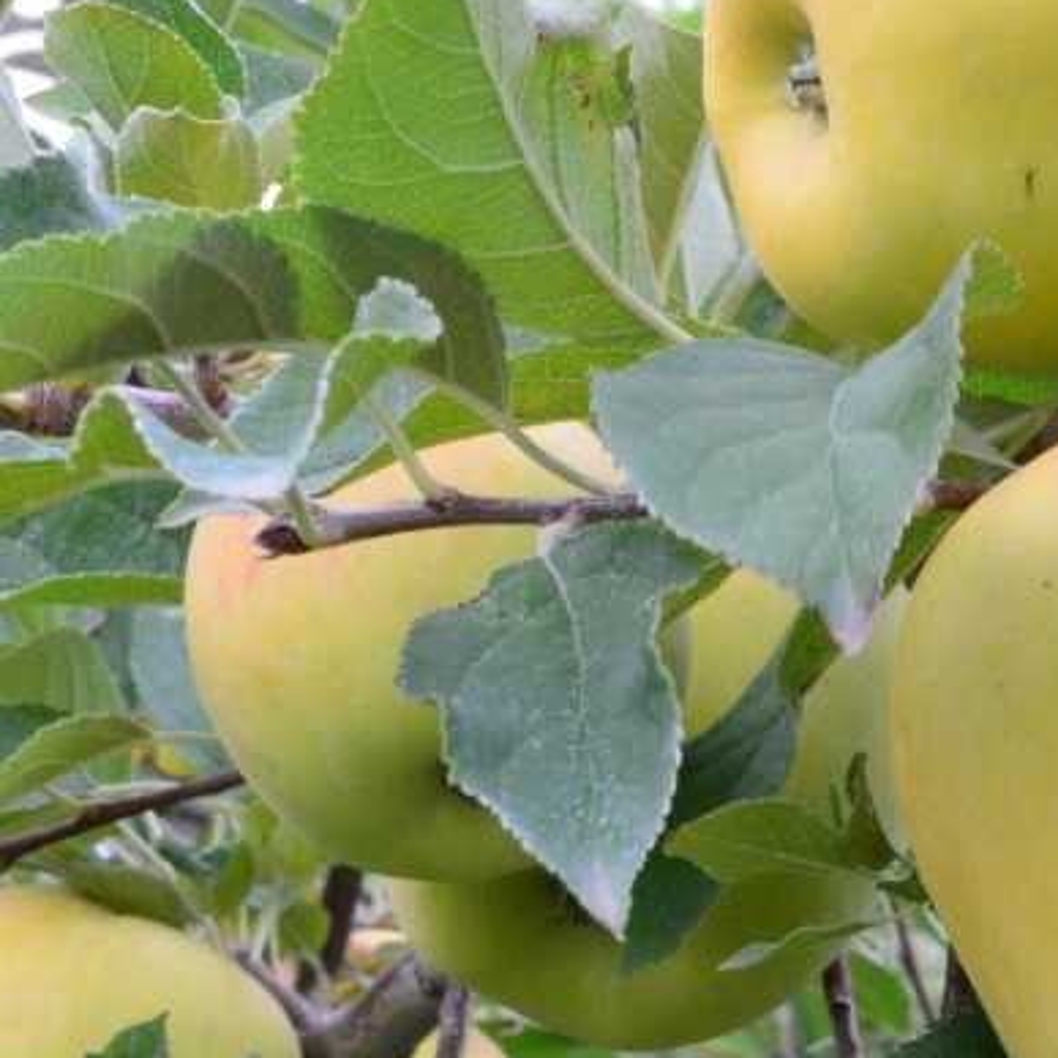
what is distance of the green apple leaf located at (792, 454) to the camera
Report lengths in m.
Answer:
Roughly 0.418 m.
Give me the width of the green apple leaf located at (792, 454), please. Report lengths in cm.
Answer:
Roughly 3.3 cm.
